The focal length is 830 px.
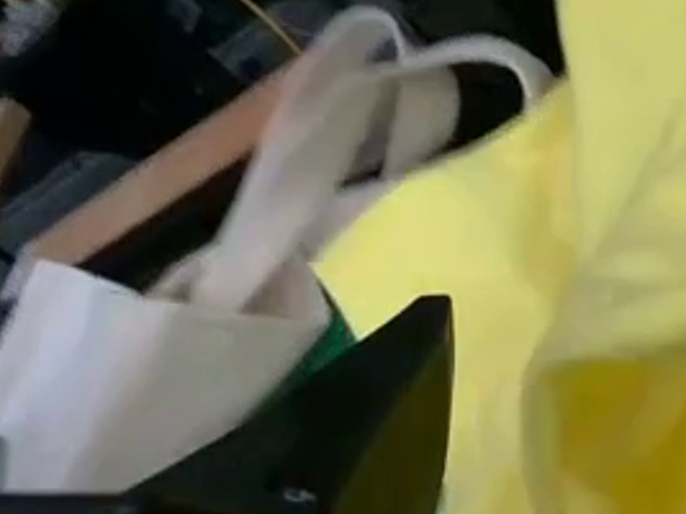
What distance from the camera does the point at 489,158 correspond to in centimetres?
26.6

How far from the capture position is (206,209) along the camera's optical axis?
1.457ft

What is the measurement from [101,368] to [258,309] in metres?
0.058

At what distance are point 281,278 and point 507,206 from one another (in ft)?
0.370

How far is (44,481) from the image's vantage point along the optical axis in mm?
346

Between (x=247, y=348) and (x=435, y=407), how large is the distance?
219 mm

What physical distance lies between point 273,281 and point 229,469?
0.870 feet

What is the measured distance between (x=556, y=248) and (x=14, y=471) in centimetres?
25.8

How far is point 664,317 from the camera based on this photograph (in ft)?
0.438

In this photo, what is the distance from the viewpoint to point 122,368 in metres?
0.308

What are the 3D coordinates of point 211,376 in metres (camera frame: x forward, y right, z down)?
(0.303, -0.043, 0.041)

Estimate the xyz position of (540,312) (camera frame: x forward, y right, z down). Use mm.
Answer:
(217, 53, 15)

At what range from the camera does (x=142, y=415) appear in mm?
304

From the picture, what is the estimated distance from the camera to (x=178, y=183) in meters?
0.491

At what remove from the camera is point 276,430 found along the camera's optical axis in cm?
7.3

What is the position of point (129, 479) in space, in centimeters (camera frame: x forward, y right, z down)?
(30.6, -7.0, 7.5)

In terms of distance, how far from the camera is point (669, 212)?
5.85 inches

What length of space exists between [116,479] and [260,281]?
0.083 meters
